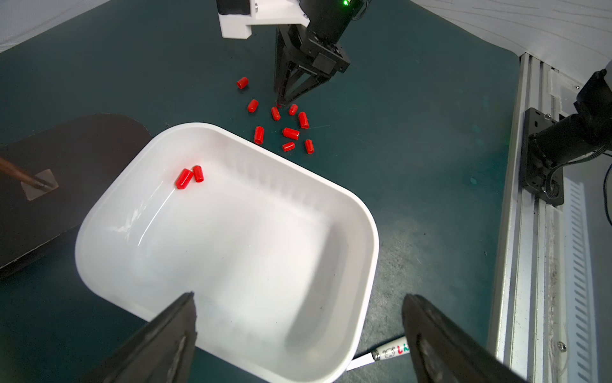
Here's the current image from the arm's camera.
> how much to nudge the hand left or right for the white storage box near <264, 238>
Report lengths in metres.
Left by 0.045 m
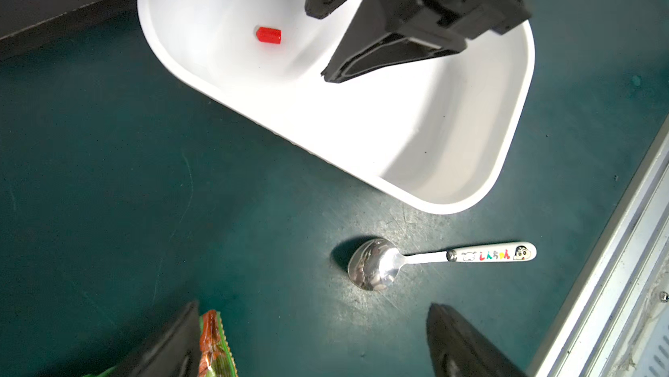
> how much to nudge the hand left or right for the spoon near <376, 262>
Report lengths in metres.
Right by 0.044 m
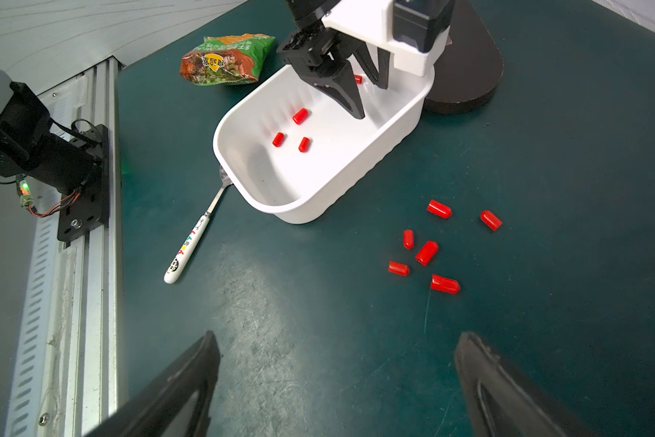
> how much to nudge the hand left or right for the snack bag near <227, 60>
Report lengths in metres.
Left by 0.158 m
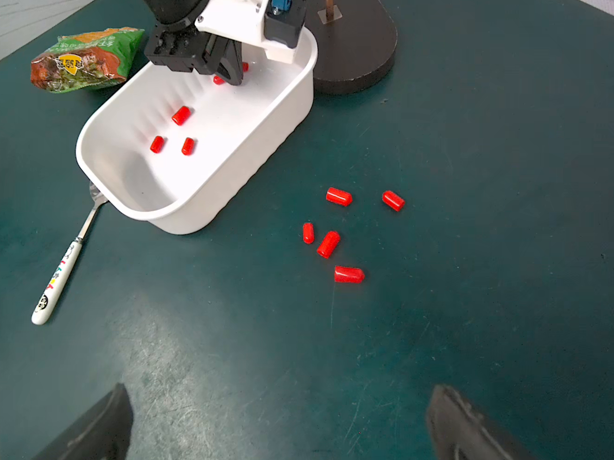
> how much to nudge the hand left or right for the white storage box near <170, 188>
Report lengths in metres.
Left by 0.121 m
